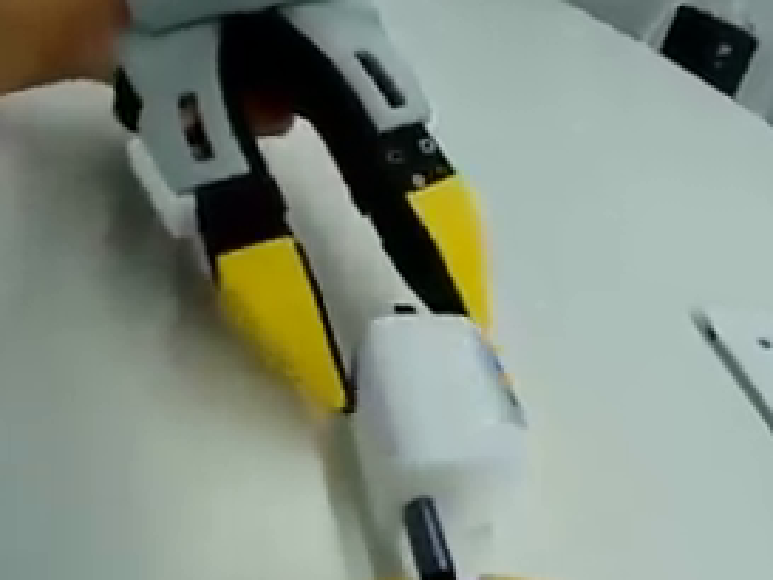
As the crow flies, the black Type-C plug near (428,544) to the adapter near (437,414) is 3 centimeters.
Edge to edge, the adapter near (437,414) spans 4 centimeters.
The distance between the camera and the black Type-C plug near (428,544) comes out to 13 centimeters.
